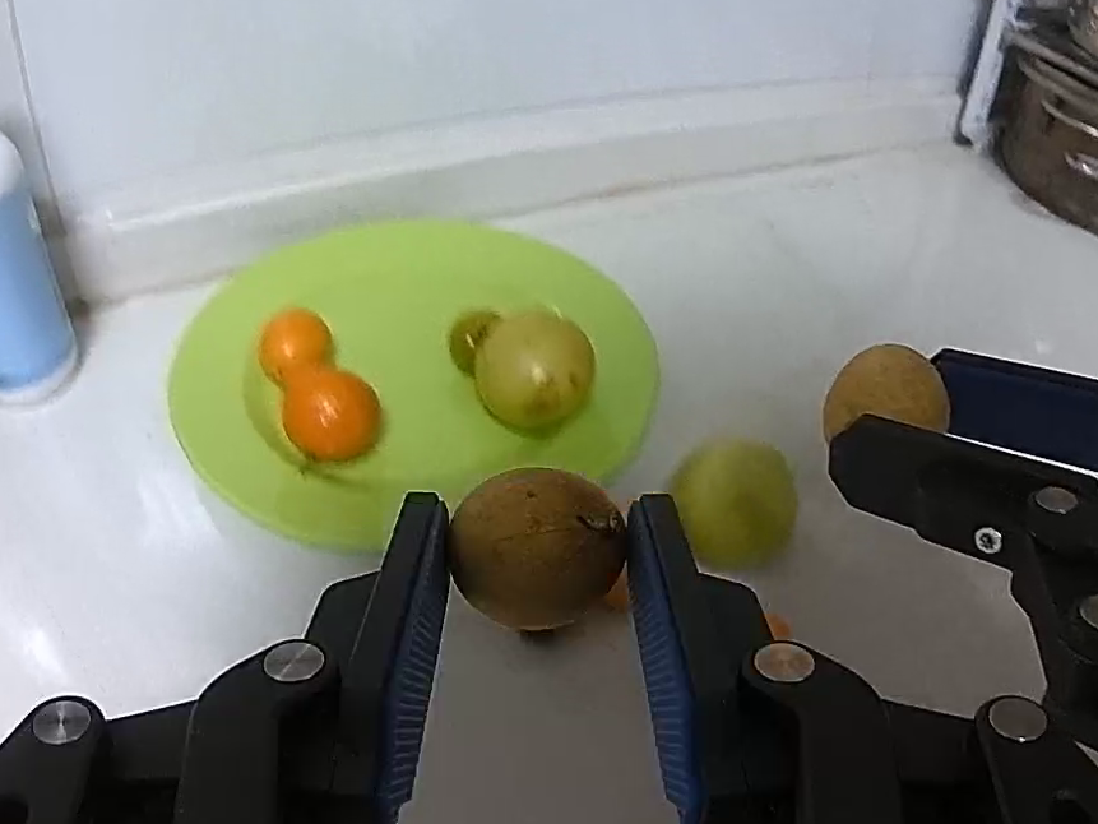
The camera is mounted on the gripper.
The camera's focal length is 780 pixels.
Pulling a string tight with the yellow-green fruit at (735, 504) as the anchor and the brown round fruit at (537, 549) as the far end, which way does it stretch in the image, right or left?

left

If the yellow-green fruit at (735, 504)'s image x-coordinate (increasing rightward) were mistakenly reported using the yellow-green pear's, would the value be too small or too large?

too small

